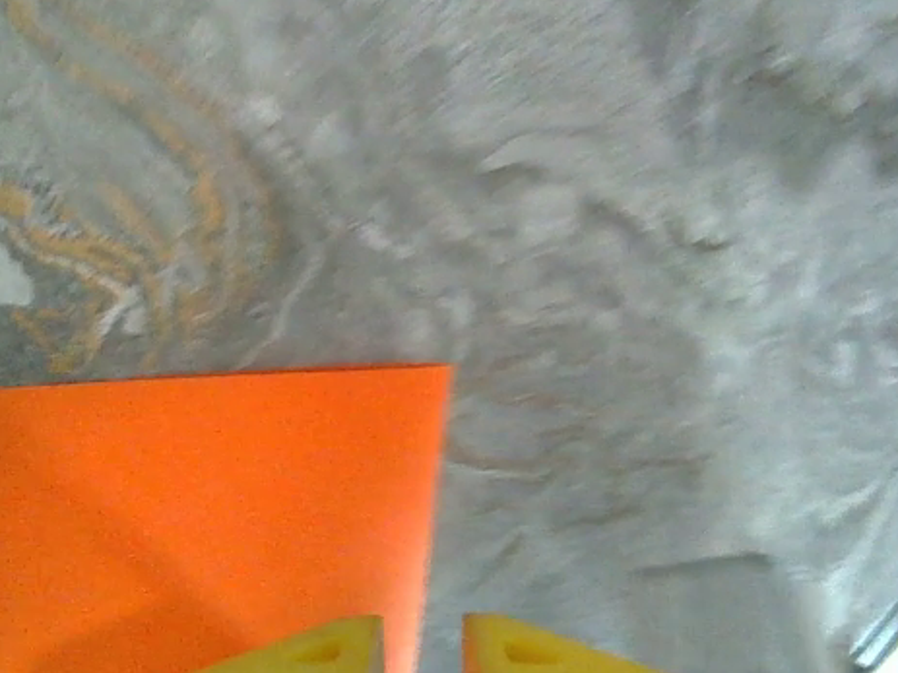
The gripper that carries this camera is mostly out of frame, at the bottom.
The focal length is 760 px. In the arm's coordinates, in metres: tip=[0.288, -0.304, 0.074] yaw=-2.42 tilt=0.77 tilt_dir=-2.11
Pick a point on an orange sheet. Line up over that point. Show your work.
Orange sheet: at (142, 530)
Where the gripper would land: (190, 509)
Error right in the image ≈ -0.009 m
Error up in the image ≈ -0.001 m
Image right, in the arm's axes = (cos(yaw), sin(yaw)) = (cos(-2.42), sin(-2.42)) = (-0.751, -0.661)
Image up, in the arm's axes = (-sin(yaw), cos(yaw)) = (0.661, -0.751)
Move = error right × image right + error up × image up = -0.009 × (-0.751, -0.661) + (-0.001) × (0.661, -0.751) = (0.006, 0.007) m
Goal = tip + move = (0.288, -0.304) + (0.006, 0.007) = (0.294, -0.297) m
Distance to move = √(0.006² + 0.007²) = 0.009 m
Lined up before the move (within 0.02 m)? 0.009 < 0.02, so yes
